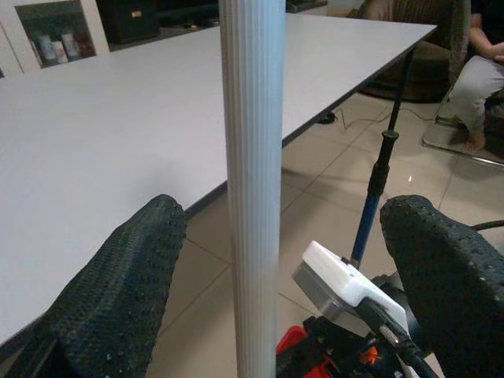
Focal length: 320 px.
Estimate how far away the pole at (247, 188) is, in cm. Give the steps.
True size ≈ 1.6 cm
Edges: (227, 188), (280, 188)
Size in pixels = 280 - 227 = 53 px
Distance from the camera = focal length * true size / size in pixels = 320 * 1.6 / 53 = 9.7 cm
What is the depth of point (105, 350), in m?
0.055
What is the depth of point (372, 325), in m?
0.142
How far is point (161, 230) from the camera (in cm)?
8.0
